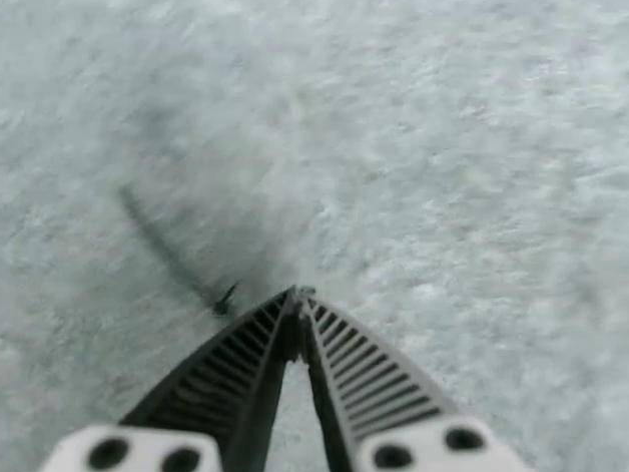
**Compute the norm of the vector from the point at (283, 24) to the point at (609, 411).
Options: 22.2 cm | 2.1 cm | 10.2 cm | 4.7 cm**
22.2 cm

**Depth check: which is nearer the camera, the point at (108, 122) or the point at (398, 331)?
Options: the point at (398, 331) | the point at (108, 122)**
the point at (398, 331)

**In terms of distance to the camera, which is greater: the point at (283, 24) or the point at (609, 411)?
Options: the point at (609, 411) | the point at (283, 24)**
the point at (283, 24)

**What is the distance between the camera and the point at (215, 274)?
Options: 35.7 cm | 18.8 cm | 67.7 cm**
18.8 cm

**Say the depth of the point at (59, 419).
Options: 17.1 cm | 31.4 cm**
17.1 cm

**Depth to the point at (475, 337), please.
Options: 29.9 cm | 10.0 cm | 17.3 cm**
17.3 cm

